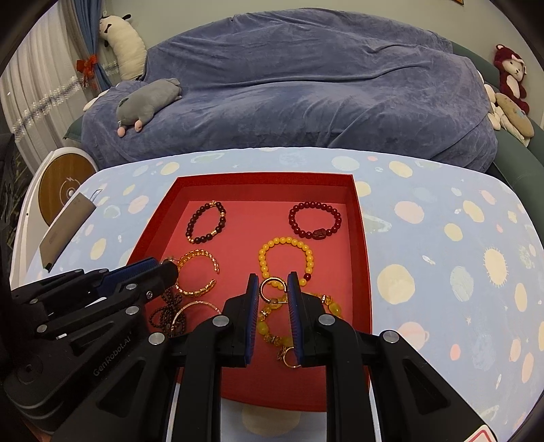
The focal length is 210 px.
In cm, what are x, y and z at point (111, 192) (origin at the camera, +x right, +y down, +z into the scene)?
(-38.2, -8.5, 38.7)

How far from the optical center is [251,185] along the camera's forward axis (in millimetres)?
275

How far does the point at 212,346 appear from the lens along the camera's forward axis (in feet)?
0.212

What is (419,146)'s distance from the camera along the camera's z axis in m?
0.646

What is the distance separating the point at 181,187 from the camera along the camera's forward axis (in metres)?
0.289

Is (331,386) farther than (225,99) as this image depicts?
No

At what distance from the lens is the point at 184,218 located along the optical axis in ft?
0.953

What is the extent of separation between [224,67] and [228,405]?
135.1 centimetres

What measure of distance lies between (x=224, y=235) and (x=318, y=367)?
0.618ft

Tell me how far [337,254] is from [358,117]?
0.660 m

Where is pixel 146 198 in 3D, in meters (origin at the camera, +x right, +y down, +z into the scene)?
(-0.240, -0.058, 0.345)

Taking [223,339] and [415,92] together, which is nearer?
[223,339]

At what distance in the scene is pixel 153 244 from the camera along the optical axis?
9.22 inches

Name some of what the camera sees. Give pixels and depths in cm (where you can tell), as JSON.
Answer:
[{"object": "brown pouch", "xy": [64, 227]}, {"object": "red tray", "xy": [357, 219], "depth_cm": 20.7}, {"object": "yellow stone bracelet", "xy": [264, 328]}]

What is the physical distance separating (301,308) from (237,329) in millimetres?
30

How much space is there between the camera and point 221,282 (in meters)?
0.222

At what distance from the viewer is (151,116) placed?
32.37 inches

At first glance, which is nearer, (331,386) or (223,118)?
(331,386)
